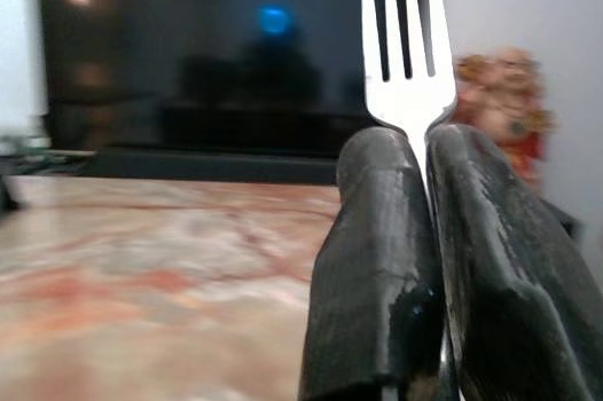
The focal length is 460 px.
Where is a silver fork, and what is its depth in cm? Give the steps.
Pixel: (407, 104)
Edges: (365, 77), (452, 72)
Apparent span = √((452 - 365)² + (77 - 72)²) = 87 px
Real span ≈ 2.2 cm
Depth = focal length · real span / apparent span = 460 · 2.2 / 87 = 11.6 cm
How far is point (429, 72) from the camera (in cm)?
11.7
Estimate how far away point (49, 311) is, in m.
0.42
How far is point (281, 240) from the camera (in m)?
0.61
